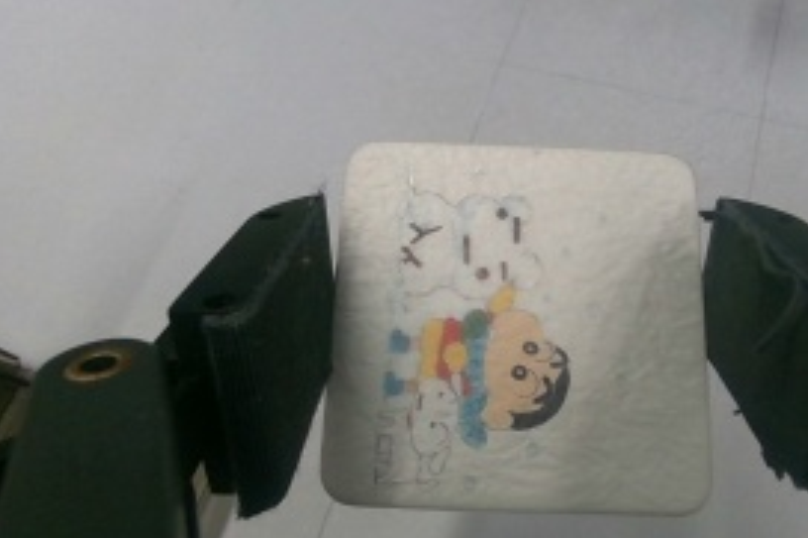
Which is further off, the tile at [652, 19] or the white square coaster at [515, 387]?
A. the tile
B. the white square coaster
A.
Check whether the width of the white square coaster at [515, 387] is under 2 cm.
A. Yes
B. No
B.
